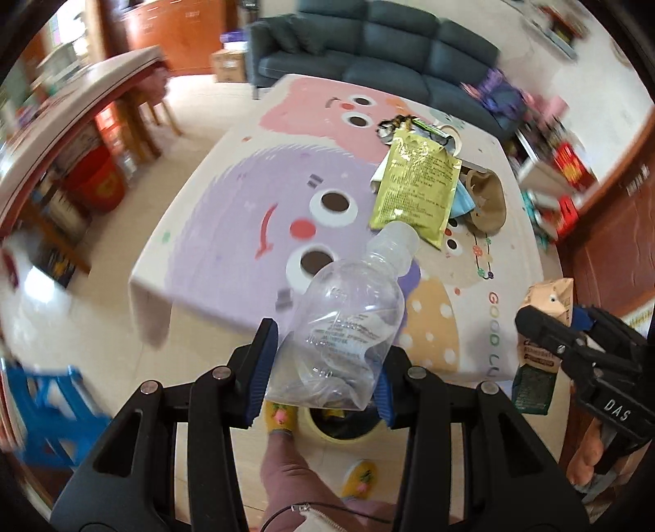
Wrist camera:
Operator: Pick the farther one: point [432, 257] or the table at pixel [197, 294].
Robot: point [432, 257]
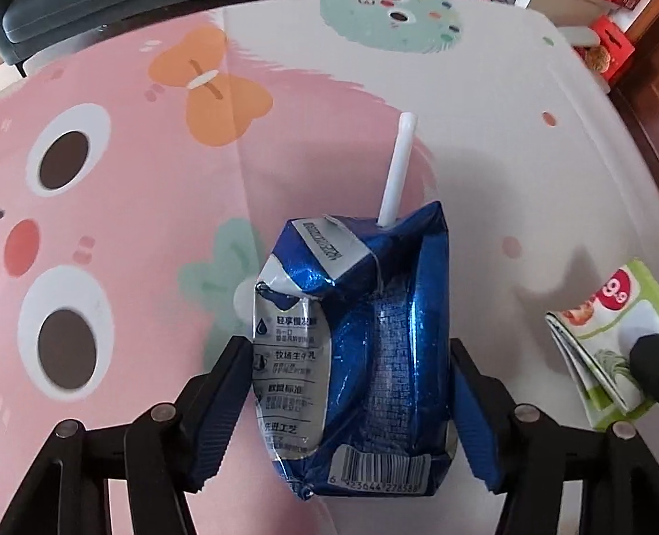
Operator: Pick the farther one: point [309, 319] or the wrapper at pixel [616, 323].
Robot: wrapper at pixel [616, 323]
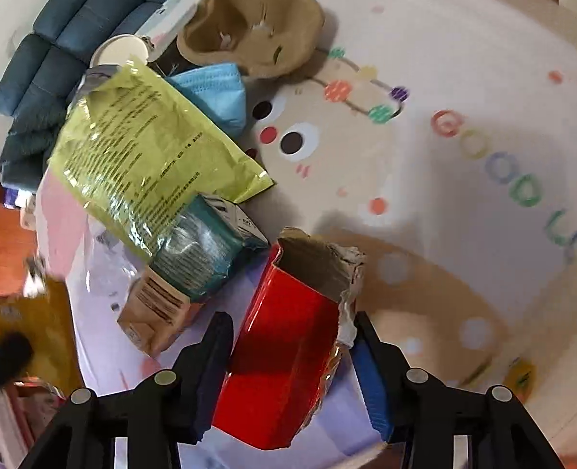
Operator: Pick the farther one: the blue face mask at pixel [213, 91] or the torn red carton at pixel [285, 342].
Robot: blue face mask
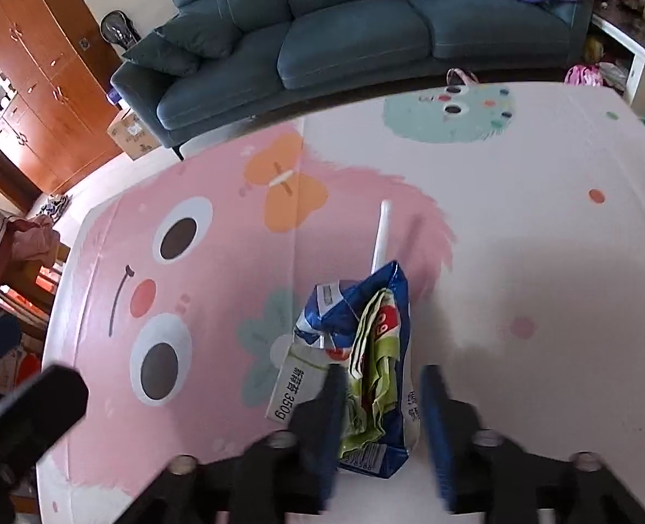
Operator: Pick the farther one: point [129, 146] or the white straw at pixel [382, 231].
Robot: point [129, 146]
